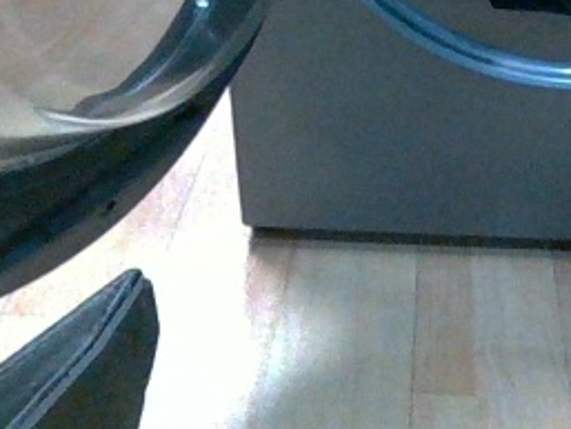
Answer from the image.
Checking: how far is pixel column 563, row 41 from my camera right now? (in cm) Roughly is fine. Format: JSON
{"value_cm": 75}
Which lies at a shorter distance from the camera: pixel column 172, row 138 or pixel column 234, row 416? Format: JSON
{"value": "pixel column 172, row 138"}
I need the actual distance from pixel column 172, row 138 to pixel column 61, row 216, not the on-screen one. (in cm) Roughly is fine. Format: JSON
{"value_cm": 13}
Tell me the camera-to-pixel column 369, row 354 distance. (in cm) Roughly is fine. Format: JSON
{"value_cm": 83}
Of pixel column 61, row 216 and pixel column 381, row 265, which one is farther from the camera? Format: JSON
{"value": "pixel column 381, row 265"}
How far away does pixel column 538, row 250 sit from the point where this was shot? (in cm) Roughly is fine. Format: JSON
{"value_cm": 91}
